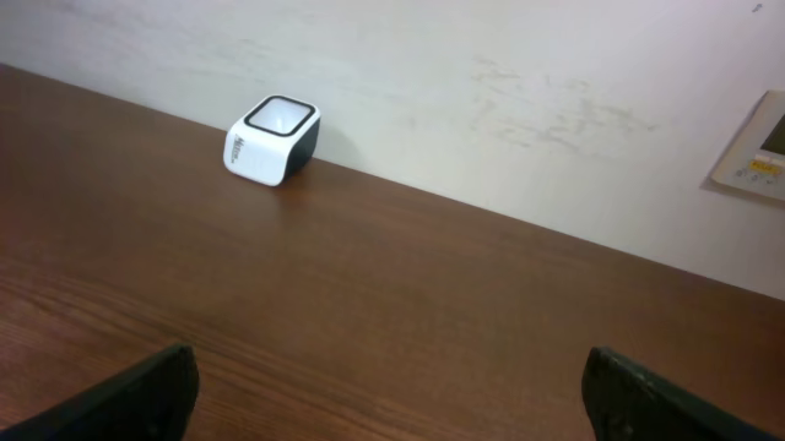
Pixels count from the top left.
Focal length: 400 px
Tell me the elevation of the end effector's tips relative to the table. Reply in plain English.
I'd estimate 17.4 centimeters.
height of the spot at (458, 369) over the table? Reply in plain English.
It's 0.0 centimeters up.
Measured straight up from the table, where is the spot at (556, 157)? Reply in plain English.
It's 11.1 centimeters up.
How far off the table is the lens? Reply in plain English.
The camera is at 24.8 centimeters.
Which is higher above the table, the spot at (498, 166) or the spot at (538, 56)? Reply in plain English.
The spot at (538, 56) is higher.
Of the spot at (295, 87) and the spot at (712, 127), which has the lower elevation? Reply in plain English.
The spot at (295, 87) is lower.
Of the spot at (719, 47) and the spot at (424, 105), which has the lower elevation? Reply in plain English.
It's the spot at (424, 105).
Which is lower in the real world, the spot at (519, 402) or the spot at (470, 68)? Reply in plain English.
It's the spot at (519, 402).
